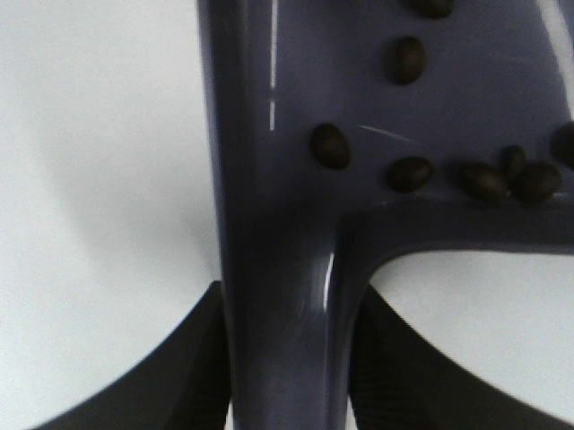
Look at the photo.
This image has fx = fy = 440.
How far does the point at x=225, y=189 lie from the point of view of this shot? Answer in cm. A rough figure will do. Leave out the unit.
11
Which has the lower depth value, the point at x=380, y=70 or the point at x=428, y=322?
point at x=380, y=70
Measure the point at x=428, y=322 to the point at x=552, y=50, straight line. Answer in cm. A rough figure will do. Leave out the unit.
7
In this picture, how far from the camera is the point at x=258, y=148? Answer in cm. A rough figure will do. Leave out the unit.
11
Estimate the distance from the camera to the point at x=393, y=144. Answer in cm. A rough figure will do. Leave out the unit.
10
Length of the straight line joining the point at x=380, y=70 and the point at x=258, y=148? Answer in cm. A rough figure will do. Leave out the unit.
3
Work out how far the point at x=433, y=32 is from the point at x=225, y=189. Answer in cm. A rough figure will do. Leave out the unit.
6
